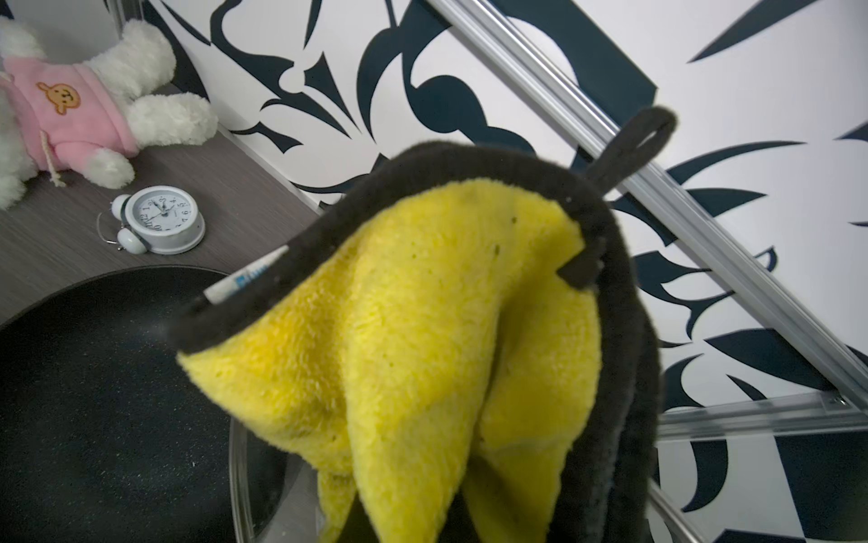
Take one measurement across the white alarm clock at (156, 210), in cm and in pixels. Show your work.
True span: about 9.3 cm
Edge pixels: (151, 186), (165, 254)
Apparent span = sqrt((165 - 151)^2 + (254 - 186)^2) = 69 px
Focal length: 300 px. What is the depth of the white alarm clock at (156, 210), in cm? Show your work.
Distance from the camera = focal length * true span / apparent span = 300 * 9.3 / 69 = 40.4 cm
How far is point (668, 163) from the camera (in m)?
0.341
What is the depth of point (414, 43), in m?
0.380
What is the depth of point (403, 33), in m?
0.379
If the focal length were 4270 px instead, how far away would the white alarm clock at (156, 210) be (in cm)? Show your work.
Distance from the camera = focal length * true span / apparent span = 4270 * 9.3 / 69 = 575.5 cm
